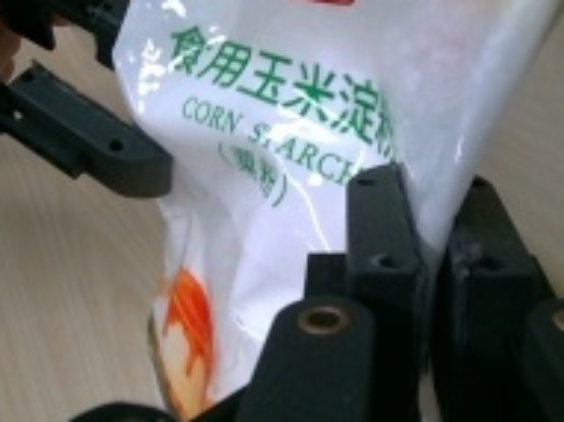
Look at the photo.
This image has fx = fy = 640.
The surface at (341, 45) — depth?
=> About 110 mm.
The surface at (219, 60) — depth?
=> About 127 mm.
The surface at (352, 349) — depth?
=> About 65 mm.
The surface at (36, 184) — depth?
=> About 332 mm.
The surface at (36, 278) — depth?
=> About 295 mm.
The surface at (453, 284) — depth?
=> About 75 mm.
